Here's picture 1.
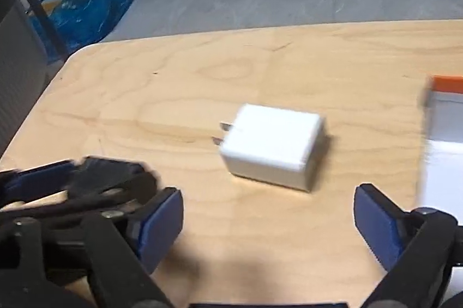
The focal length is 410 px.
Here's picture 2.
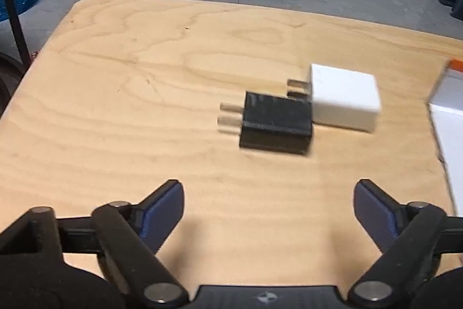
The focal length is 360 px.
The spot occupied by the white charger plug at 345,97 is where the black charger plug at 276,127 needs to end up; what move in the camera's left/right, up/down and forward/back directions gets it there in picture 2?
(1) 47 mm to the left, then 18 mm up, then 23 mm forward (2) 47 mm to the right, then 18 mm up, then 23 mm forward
2
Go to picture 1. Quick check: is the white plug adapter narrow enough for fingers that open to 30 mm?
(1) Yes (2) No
2
